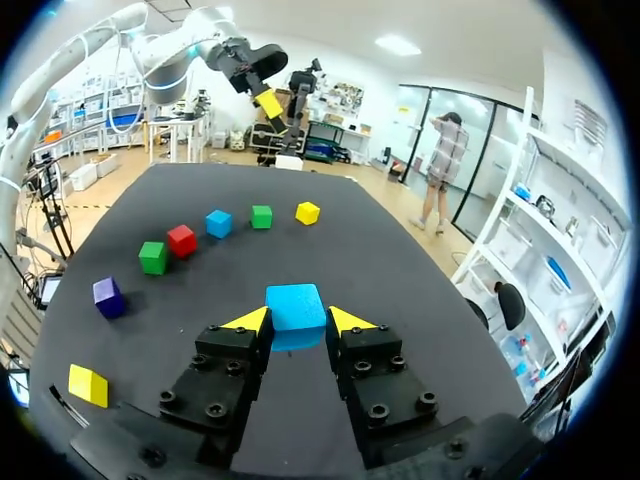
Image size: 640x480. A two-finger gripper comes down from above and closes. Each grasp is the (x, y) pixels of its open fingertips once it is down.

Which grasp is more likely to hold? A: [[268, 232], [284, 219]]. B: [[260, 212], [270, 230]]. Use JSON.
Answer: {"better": "B", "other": "slips"}

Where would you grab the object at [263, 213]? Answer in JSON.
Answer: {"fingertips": [[245, 221], [275, 221]]}

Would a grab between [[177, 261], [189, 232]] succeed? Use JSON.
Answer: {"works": true}

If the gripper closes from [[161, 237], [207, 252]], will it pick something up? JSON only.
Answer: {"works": true}

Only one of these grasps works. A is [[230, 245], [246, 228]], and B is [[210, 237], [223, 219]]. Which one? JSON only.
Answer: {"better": "B", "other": "misses"}

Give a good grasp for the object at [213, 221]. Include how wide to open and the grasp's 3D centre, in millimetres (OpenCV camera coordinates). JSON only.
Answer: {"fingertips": [[201, 219], [244, 229]], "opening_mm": 78, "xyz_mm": [-138, -14, 328]}

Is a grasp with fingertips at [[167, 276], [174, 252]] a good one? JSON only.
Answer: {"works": false, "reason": "blocked"}

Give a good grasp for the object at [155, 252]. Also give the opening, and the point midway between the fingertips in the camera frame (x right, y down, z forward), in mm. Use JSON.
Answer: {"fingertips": [[138, 261], [172, 264]], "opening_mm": 53, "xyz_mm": [-199, 39, 223]}

